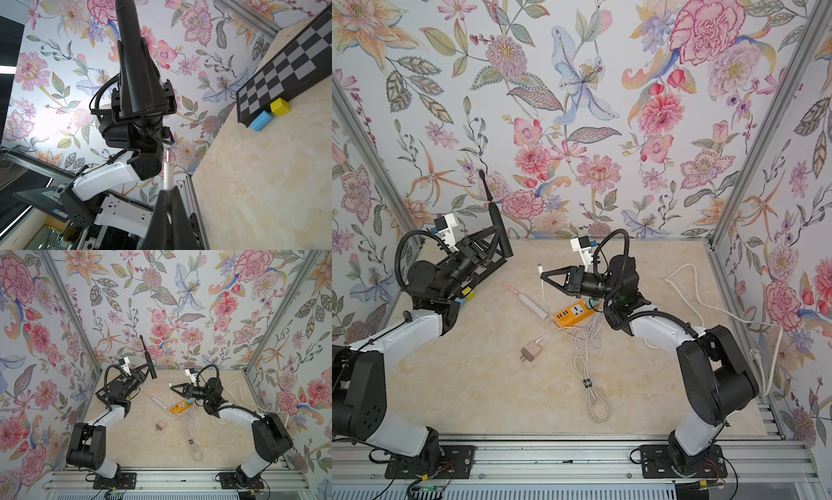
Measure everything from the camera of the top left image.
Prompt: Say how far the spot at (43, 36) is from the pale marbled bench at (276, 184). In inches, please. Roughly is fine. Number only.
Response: 37

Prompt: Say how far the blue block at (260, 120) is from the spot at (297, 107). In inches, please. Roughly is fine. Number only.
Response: 3

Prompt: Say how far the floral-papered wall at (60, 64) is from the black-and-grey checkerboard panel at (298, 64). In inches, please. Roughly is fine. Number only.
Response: 33

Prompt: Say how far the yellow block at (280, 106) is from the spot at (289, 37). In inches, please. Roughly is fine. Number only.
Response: 11

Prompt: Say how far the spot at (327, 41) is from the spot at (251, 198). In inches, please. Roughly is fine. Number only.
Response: 15

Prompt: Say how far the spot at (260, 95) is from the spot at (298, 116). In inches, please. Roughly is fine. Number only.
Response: 5

